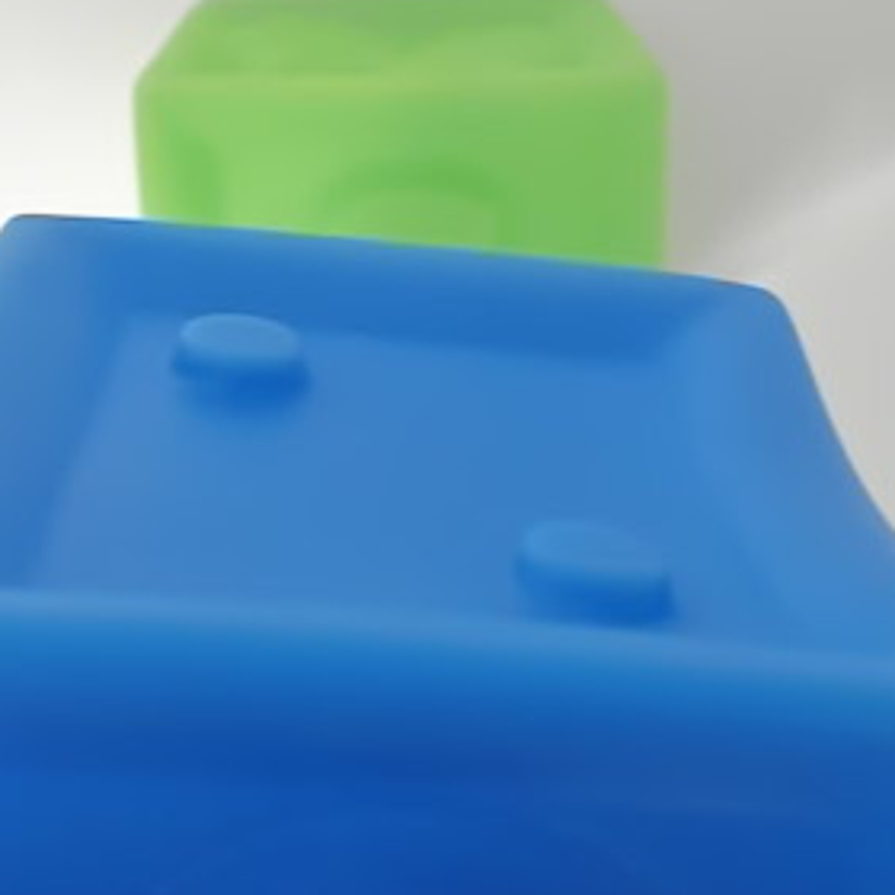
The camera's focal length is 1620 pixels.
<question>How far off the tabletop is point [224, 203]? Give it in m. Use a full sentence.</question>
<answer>Relative to the tabletop, the height of point [224, 203] is 0.050 m.</answer>
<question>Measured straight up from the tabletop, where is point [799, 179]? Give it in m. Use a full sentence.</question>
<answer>Measured up from the tabletop, point [799, 179] is at 0.000 m.</answer>
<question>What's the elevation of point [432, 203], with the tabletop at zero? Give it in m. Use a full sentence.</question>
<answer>Relative to the tabletop, the height of point [432, 203] is 0.050 m.</answer>
